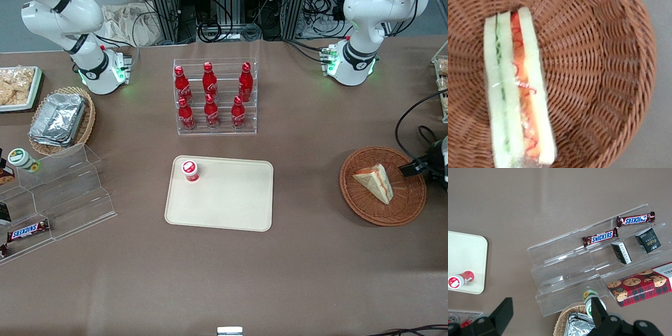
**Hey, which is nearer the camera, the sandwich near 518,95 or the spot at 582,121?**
the sandwich near 518,95

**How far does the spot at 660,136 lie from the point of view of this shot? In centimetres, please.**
41.2 centimeters

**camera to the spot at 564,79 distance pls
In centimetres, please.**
35.2 centimeters

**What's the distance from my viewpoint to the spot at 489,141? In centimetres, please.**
37.8 centimeters

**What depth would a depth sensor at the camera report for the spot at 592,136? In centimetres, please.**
36.4 centimeters

